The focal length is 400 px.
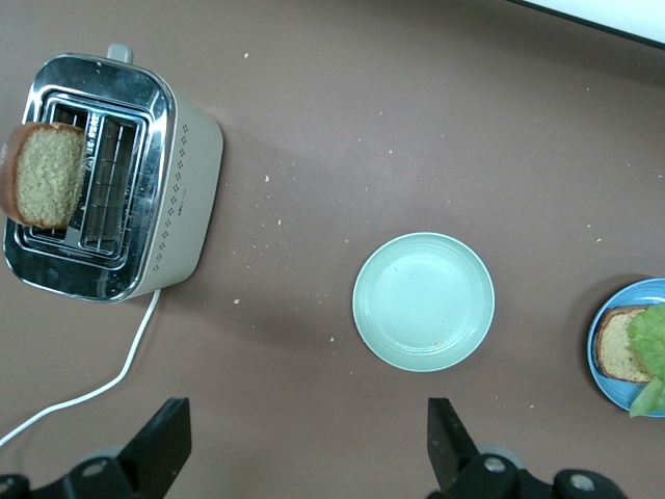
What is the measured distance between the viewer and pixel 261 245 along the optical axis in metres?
0.59

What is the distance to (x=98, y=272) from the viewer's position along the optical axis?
41.4 centimetres

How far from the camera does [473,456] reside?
0.11 m

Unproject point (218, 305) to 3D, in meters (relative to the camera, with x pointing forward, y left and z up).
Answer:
(0.598, 0.174, -0.076)

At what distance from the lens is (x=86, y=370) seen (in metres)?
0.61

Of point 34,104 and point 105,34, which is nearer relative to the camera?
point 34,104

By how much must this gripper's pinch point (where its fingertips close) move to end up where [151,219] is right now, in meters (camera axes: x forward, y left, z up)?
(0.249, 0.180, 0.097)

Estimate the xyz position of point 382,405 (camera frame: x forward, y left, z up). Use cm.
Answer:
(60.0, -7.0, -22.7)

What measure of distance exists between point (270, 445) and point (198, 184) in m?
0.40

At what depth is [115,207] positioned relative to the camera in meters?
0.45

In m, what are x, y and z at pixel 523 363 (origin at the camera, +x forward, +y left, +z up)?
(0.590, -0.276, -0.161)

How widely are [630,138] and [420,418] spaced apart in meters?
0.50

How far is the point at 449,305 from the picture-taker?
58.2 centimetres

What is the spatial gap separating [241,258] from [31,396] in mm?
393

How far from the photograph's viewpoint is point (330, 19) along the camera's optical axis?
568 mm

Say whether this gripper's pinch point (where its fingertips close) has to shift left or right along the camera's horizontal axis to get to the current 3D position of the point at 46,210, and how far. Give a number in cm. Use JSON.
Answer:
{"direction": "left", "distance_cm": 27.9}

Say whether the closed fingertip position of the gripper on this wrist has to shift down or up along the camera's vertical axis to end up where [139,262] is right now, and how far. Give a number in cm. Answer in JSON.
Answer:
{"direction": "up", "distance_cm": 5.3}

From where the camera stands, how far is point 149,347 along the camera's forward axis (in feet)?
1.98

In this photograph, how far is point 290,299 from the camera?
1.950 feet

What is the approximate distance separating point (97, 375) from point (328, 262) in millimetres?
395

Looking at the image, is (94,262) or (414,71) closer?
(94,262)

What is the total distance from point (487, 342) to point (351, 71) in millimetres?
439

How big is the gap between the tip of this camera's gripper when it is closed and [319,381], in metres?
0.46

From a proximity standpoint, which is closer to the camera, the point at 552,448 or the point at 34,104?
the point at 34,104

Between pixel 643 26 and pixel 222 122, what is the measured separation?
23.07 inches
